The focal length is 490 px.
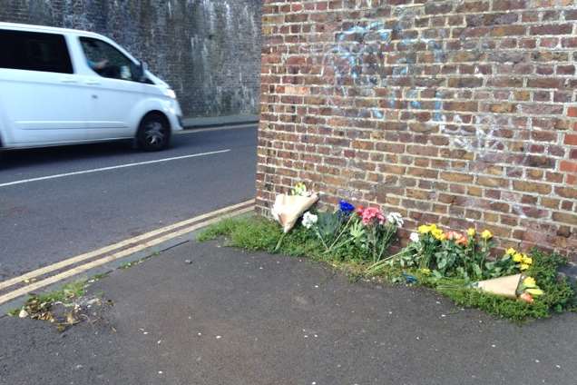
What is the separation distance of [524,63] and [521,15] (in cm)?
33

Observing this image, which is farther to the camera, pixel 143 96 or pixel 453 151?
pixel 143 96

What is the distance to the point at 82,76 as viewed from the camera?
900 centimetres

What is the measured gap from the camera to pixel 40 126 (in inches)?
337

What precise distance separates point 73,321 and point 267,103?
9.19 ft

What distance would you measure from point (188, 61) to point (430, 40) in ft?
52.9

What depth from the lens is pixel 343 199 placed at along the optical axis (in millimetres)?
4680

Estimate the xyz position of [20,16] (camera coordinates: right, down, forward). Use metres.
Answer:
(-7.21, -4.72, 13.09)

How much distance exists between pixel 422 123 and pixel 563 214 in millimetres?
1263

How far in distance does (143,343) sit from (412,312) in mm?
1848

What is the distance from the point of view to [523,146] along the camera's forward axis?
3.64m

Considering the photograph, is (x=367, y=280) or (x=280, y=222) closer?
(x=367, y=280)

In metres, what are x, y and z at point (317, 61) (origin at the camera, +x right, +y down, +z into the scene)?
(0.28, -1.24, 4.61)

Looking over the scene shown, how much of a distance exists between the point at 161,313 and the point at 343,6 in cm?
300

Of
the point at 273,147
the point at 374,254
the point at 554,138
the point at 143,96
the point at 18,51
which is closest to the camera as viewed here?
the point at 554,138

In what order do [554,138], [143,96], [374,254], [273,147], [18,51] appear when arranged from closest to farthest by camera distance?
[554,138], [374,254], [273,147], [18,51], [143,96]

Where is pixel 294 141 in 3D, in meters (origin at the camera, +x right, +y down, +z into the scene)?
(0.06, -0.52, 4.95)

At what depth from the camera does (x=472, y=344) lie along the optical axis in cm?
307

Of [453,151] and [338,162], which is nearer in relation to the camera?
[453,151]

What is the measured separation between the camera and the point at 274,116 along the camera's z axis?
507 centimetres

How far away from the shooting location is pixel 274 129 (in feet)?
16.8

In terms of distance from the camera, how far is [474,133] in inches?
150

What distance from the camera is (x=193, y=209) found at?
6.27m
